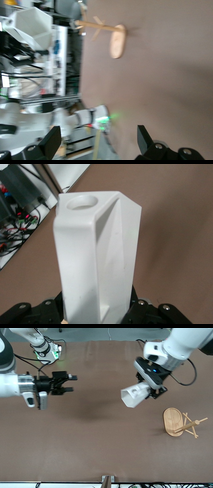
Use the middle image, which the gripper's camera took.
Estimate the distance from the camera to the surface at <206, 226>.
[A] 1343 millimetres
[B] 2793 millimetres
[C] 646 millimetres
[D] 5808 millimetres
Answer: C
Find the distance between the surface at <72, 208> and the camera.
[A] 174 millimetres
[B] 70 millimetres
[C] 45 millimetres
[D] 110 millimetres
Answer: D
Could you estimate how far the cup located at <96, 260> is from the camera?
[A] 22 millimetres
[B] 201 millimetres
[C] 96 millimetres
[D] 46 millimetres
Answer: C
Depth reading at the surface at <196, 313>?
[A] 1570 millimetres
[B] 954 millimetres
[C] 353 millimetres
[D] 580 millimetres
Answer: D
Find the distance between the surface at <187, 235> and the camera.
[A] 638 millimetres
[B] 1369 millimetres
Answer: A
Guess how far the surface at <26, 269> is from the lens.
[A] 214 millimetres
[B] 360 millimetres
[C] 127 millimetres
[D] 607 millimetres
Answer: D
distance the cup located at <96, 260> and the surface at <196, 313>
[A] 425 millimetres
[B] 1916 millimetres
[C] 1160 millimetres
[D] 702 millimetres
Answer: D
